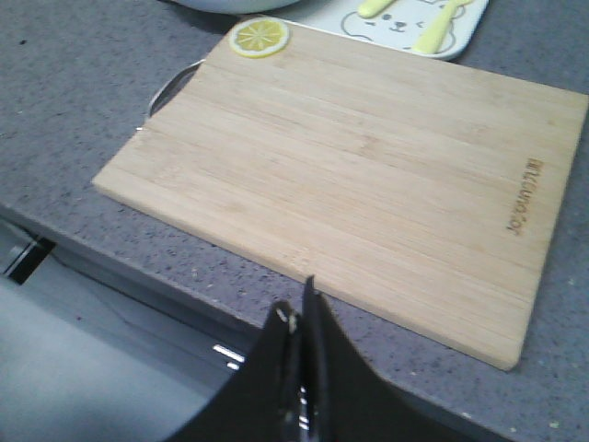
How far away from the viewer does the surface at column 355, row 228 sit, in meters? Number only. 0.32
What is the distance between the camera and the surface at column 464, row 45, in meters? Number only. 0.42
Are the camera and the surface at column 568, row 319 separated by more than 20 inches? Nope
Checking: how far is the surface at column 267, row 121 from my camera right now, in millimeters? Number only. 383
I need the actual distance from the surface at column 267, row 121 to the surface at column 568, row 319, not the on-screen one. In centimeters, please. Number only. 26
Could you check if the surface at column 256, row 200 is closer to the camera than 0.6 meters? Yep
